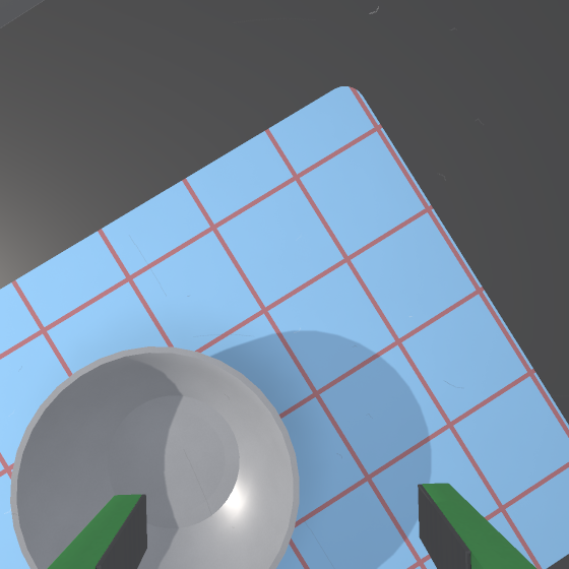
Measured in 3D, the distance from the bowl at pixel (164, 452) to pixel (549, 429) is 22.5 cm.
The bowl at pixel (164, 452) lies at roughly 23.6 cm from the camera.
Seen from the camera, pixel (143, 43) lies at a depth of 24.8 cm.
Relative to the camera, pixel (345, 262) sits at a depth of 24.7 cm.
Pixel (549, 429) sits 24.7 cm from the camera.
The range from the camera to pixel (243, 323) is 24.4 cm.
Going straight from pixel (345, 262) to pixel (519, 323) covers 11.0 cm.
